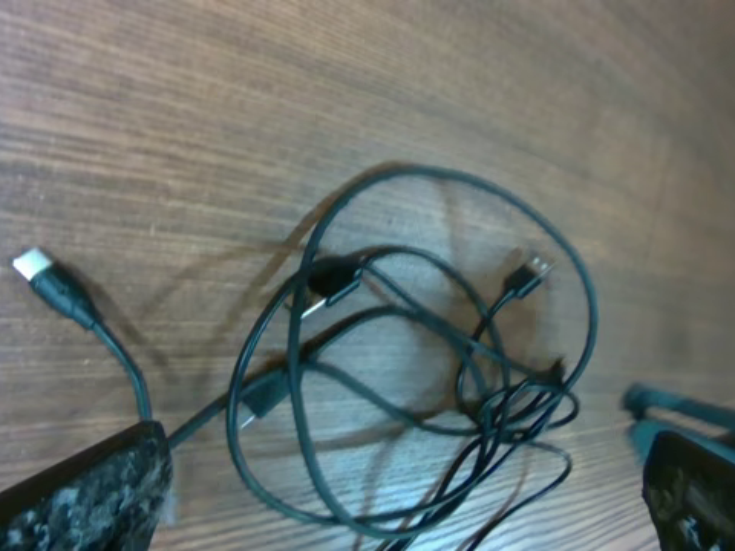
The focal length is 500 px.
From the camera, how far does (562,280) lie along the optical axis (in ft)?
0.97

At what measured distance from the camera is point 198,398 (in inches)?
7.49

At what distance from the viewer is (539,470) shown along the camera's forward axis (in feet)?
1.03

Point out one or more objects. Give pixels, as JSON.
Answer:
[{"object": "looped cables", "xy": [414, 352]}]

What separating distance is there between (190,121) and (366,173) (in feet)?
0.24

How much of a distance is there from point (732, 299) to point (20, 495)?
0.55 metres

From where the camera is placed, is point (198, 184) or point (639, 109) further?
point (639, 109)

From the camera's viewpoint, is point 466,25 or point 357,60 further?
point 466,25

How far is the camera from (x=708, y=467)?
0.07 meters

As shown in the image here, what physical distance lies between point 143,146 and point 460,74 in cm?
14.3

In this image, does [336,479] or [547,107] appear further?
[547,107]

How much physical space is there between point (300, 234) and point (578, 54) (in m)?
0.20

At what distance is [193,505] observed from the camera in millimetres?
196

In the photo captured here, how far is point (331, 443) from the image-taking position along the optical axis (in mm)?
225

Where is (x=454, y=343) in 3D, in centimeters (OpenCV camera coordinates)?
(4.5, 3.5, 25.6)

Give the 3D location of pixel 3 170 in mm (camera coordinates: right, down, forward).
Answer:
(-103, -30, 151)

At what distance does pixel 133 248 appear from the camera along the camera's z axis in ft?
0.56

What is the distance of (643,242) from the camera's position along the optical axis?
1.120 feet
